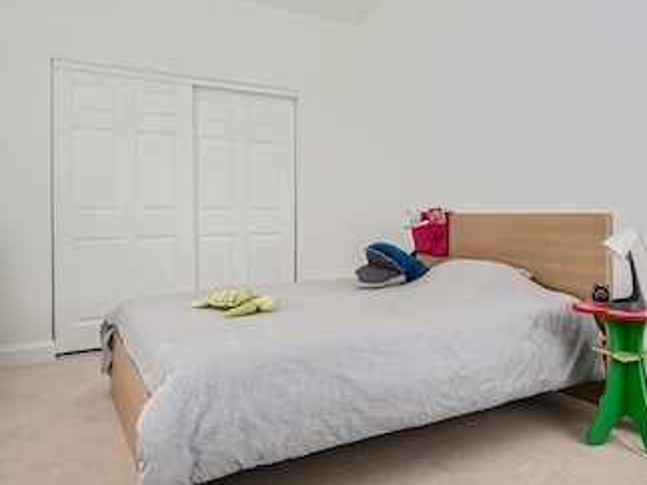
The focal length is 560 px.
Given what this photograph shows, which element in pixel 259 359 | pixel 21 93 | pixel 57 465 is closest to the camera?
pixel 259 359

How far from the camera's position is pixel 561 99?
2.77 metres

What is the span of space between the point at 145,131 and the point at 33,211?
2.80 ft

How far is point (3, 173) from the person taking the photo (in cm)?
373

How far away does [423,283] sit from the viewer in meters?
2.90

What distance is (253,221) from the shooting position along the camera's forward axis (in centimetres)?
446

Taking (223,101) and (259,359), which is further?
(223,101)

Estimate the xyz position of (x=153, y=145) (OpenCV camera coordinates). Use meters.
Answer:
(-1.15, -0.69, 4.09)

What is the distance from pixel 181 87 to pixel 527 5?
8.06ft

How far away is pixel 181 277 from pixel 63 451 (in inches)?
75.3

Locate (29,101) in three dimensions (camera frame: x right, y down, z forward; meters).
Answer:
(-1.81, -0.90, 3.76)

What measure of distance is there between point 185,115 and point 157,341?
2576 millimetres

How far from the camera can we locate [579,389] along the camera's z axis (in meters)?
2.64

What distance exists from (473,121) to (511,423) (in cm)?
185

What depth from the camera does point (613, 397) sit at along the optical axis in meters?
2.14

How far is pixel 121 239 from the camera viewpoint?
4039 millimetres

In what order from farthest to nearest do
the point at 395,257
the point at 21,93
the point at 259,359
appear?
the point at 21,93
the point at 395,257
the point at 259,359

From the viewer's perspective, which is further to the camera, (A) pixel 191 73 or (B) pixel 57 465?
(A) pixel 191 73

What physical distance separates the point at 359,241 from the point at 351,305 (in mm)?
2337

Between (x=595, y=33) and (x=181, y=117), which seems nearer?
(x=595, y=33)

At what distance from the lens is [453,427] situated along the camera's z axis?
243 cm

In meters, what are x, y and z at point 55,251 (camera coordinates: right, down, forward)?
(-1.67, 0.04, 3.87)

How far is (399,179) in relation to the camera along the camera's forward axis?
4.22m
